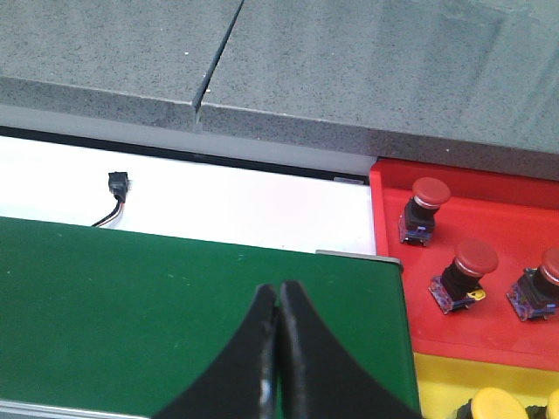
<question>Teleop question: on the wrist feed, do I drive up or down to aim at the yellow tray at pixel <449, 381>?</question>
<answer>Down</answer>
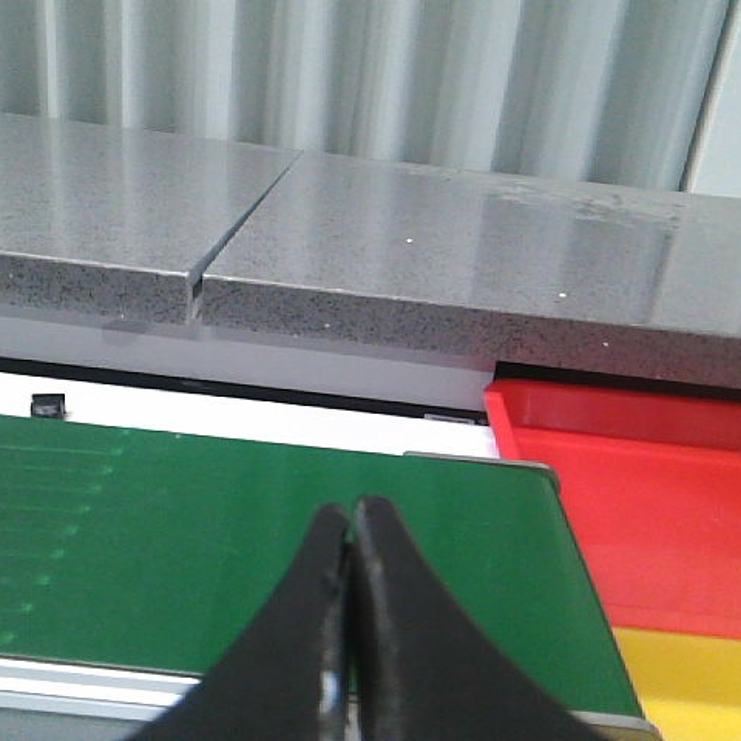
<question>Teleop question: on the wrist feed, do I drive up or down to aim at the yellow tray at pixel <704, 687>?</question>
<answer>Down</answer>
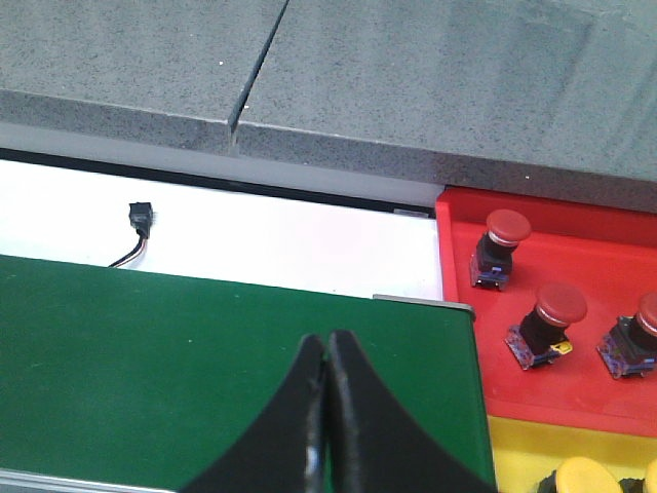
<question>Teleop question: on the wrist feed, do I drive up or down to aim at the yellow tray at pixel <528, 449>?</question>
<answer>Down</answer>
